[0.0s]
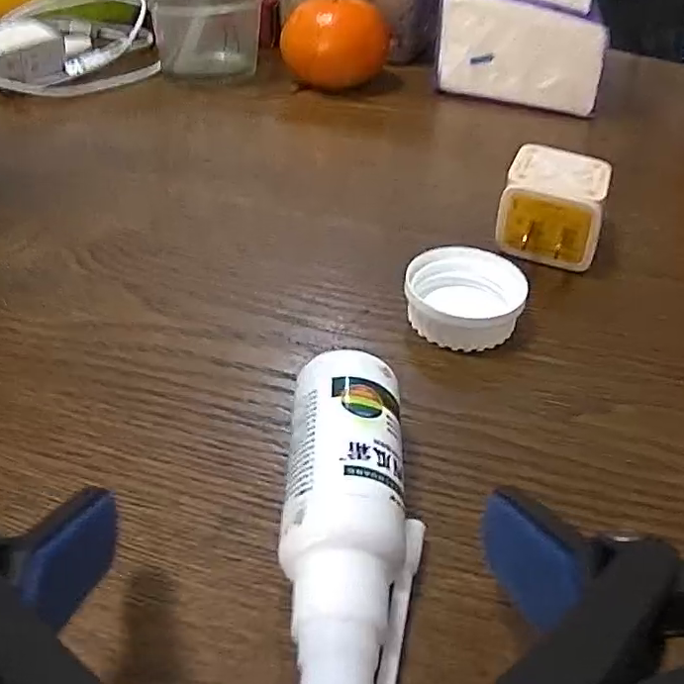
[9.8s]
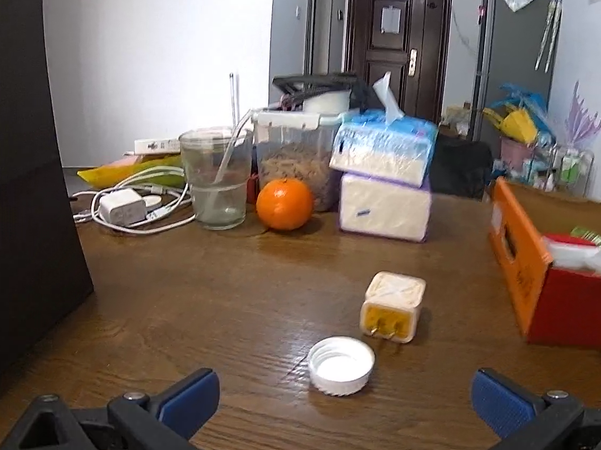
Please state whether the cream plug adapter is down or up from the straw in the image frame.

down

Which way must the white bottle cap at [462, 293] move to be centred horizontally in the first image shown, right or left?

left

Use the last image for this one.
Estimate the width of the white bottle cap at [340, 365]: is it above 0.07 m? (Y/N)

N

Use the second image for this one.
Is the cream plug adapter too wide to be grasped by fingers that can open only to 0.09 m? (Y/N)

N

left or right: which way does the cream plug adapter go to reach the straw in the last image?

left

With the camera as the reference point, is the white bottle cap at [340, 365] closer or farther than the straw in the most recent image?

closer

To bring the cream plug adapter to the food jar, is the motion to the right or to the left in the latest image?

left

